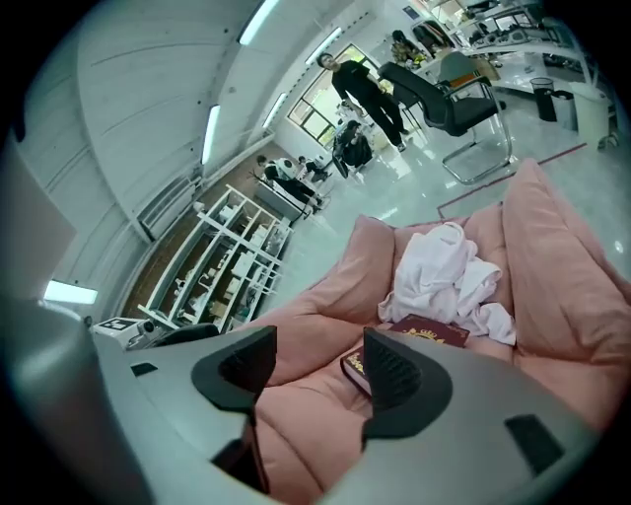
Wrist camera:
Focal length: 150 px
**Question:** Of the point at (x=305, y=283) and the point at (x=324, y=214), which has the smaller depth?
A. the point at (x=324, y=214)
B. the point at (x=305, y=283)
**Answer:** B. the point at (x=305, y=283)

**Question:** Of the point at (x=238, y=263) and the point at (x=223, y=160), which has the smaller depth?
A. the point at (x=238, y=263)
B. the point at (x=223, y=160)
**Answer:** A. the point at (x=238, y=263)

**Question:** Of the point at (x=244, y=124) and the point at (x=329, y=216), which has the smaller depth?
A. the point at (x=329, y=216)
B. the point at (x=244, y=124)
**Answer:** A. the point at (x=329, y=216)

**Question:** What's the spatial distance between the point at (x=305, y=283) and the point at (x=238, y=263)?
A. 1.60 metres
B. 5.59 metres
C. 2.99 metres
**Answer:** A. 1.60 metres

